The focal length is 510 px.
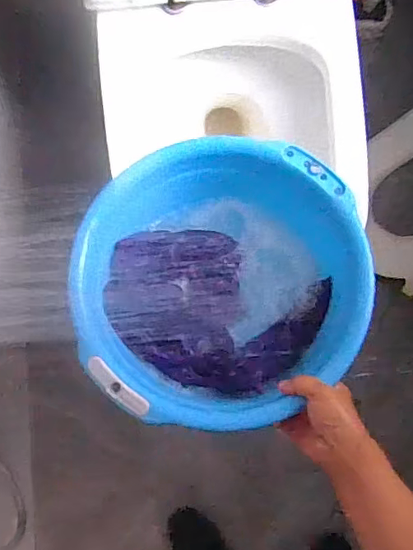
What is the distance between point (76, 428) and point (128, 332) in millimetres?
553

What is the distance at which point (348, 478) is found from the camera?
453 mm

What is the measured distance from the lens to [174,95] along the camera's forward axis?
93.4 cm

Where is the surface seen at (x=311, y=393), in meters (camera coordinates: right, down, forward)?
(0.106, 0.120, 0.511)

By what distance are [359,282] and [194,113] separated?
1.765 feet

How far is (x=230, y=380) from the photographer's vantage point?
24.26 inches

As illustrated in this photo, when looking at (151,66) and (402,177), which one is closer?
(151,66)

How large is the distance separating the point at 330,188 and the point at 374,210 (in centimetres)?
65.5

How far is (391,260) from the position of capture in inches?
45.19

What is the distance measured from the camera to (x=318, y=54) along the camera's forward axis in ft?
2.71

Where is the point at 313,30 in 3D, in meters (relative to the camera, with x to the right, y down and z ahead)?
(0.166, -0.377, 0.825)

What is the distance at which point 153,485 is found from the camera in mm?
1054

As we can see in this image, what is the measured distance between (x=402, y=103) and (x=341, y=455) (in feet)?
3.08

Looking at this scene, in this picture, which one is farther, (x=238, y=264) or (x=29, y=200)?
(x=29, y=200)

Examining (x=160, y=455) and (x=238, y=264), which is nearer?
(x=238, y=264)

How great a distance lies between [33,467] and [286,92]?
882 mm

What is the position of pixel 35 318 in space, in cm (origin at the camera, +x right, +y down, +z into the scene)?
(-36.8, 9.5, 109.7)

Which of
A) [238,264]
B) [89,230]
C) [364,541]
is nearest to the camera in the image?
[364,541]

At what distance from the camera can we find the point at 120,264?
0.62 metres

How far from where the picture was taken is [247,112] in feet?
3.14

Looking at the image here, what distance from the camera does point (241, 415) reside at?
51.8 cm

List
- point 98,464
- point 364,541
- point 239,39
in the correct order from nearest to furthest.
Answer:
point 364,541 < point 239,39 < point 98,464

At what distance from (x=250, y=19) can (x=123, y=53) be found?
0.21 metres
